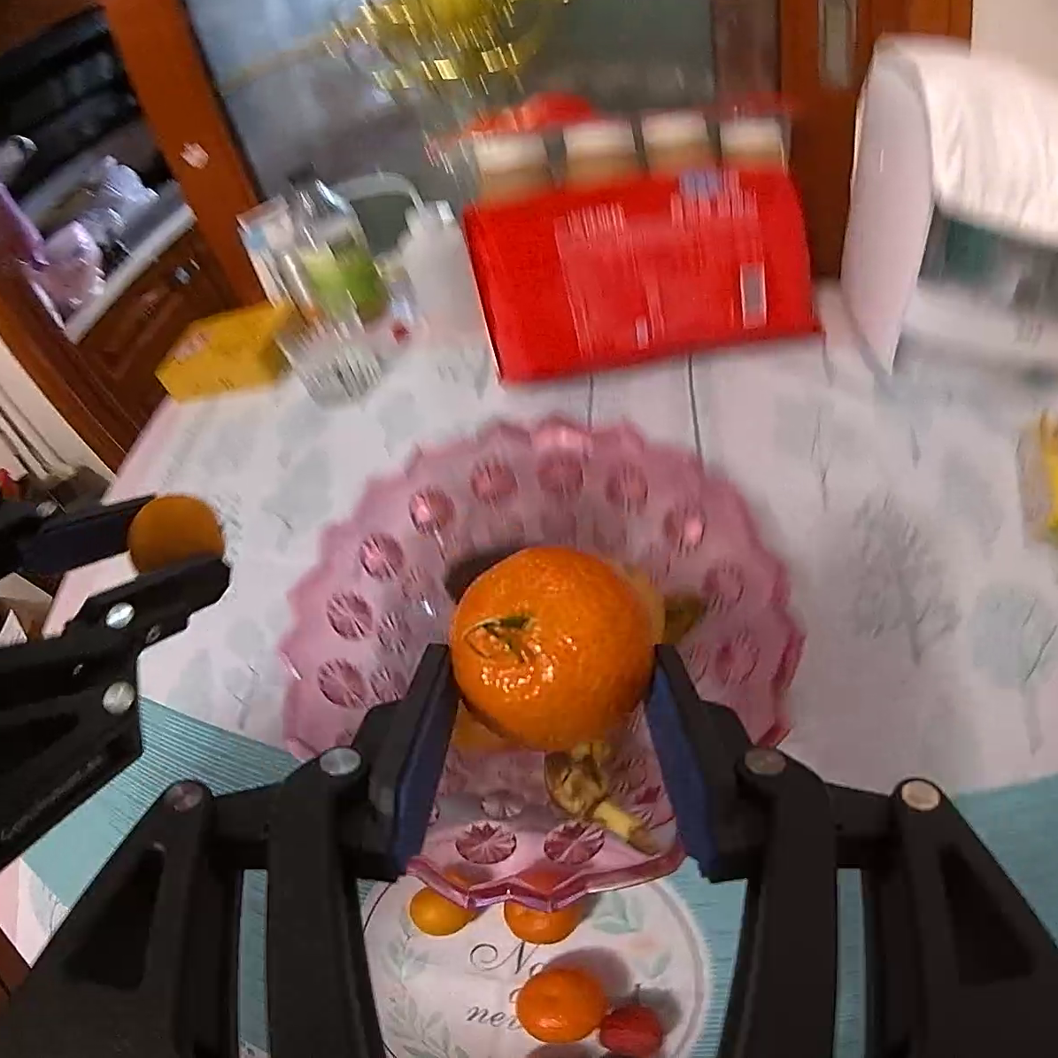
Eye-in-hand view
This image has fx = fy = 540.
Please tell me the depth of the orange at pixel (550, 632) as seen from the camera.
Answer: It's about 10.0 cm away.
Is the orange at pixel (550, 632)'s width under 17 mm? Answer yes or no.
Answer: no
